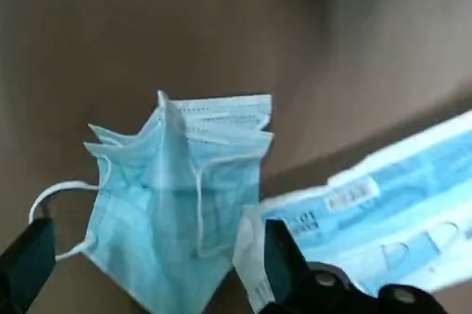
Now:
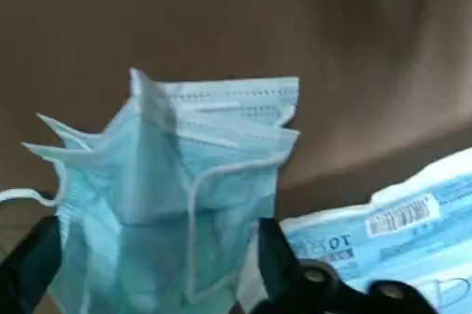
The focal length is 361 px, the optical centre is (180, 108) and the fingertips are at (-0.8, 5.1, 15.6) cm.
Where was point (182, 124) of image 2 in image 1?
[189, 129]
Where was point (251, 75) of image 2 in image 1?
[237, 94]
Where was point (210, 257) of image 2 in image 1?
[212, 228]
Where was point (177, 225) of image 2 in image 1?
[187, 202]
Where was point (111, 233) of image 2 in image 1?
[140, 211]
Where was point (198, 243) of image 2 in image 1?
[203, 216]
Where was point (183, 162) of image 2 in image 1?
[191, 156]
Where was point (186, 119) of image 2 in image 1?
[192, 126]
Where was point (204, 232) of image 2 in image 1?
[206, 208]
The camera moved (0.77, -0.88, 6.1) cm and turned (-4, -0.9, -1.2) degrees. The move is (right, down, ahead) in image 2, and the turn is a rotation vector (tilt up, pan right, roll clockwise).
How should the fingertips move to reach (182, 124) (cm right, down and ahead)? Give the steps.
Same point in image 1: (189, 129)
Lens distortion: small
With the camera's turn undone = (189, 129) rotated by (4, 0.9, 1.2) degrees = (194, 104)
Parallax in y = 104 - 124 = -20 px
Pixels from centre = 104 - 108 = -4 px
Depth = (focal length * move down - pixels from centre * move ahead) / parallax = (361 * (-0.88) - (-4) * 6.1) / (-20) = (-317.68 - (-24.4)) / (-20) = -293.28 / (-20) = 14.7 cm
Right of the camera = (x - centre x) * depth / focal length = (182 - 180) * 14.7 / 361 = 0.1 cm
Down from the camera = (y - centre y) * depth / focal length = (124 - 108) * 14.7 / 361 = 0.7 cm
Offset = (right, down, depth) - fingertips = (0.1, 0.7, 14.7) - (-0.8, 5.1, 15.6) = (0.9, -4.4, -0.9) cm
Would the fingertips close on that exact spot? no
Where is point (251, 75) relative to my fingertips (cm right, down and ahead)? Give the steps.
Same point in image 1: (237, 94)
Lens distortion: small
With the camera's turn undone = (237, 94) rotated by (4, 0.9, 1.2) degrees = (244, 70)
Parallax in x = 244 - 251 = -7 px, too small to triangulate
Depth ~ 14.8 cm
Right of the camera = (x - centre x) * depth / focal length = (251 - 180) * 14.8 / 361 = 2.9 cm
Down from the camera = (y - centre y) * depth / focal length = (75 - 108) * 14.8 / 361 = -1.4 cm
Offset = (right, down, depth) - fingertips = (2.9, -1.4, 14.8) - (-0.8, 5.1, 15.6) = (3.7, -6.5, -0.8) cm
Would the fingertips close on that exact spot? no
